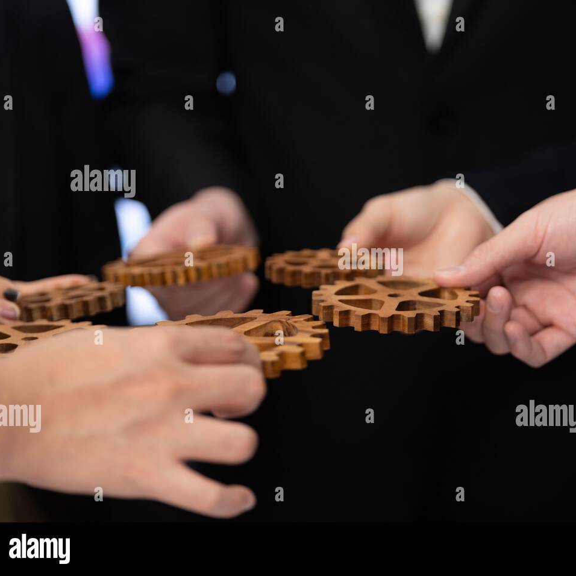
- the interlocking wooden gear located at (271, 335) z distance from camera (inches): 20
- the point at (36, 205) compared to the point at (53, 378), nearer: point at (53, 378)
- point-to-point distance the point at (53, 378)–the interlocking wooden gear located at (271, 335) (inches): 5
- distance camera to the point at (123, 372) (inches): 16
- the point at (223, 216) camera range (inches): 28
